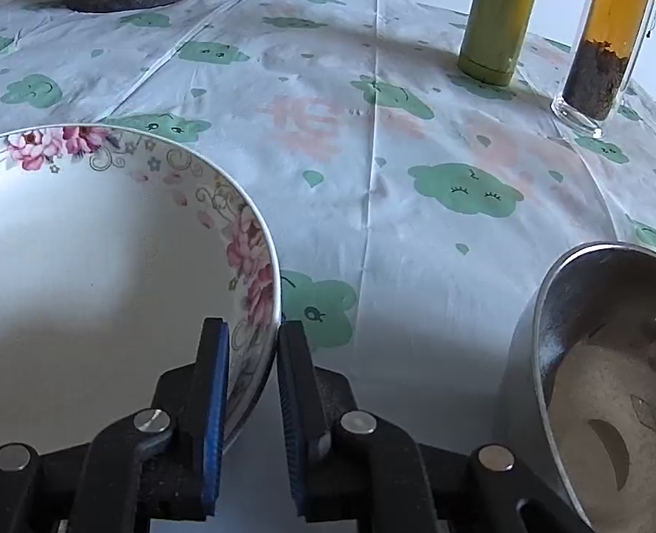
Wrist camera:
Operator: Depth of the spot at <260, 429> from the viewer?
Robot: It's about 14.2cm away.
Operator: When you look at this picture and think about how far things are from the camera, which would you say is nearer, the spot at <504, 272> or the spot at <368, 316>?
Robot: Should be the spot at <368, 316>.
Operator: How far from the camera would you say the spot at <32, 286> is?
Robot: Its depth is about 15.1cm.
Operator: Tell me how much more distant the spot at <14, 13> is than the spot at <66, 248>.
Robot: That's about 22.6cm.
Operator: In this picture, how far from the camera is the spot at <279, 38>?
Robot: About 37.8cm from the camera.
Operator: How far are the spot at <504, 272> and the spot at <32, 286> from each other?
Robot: Approximately 21.2cm.
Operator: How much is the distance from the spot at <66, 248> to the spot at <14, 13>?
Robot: Estimated: 46.1cm.
